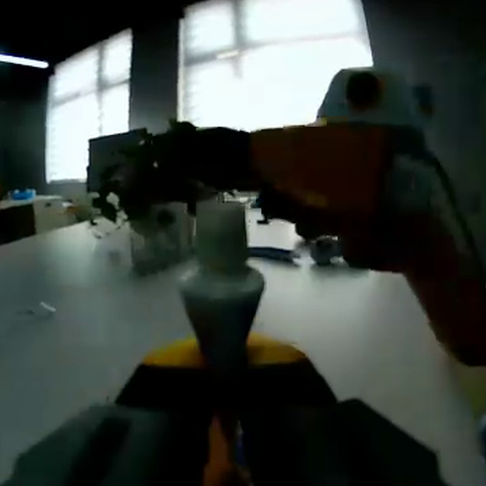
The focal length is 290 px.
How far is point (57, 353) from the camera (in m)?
0.281
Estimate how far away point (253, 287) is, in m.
0.078
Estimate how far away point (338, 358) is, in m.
0.281
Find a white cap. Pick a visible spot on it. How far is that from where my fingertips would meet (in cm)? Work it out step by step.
Where the fingertips would meet: pixel (221, 321), depth ≈ 12.4 cm
White cap: pixel (222, 234), depth ≈ 7.8 cm
Ahead = object depth - fingertip depth = 7.8 - 12.4 = -4.6 cm
Right of the fingertips ≈ 0.1 cm
Down from the fingertips ≈ -4.4 cm
Straight-line distance = sqrt(ahead^2 + right^2 + down^2) = sqrt((-4.6)^2 + 0.1^2 + (-4.4)^2) = 6.4 cm
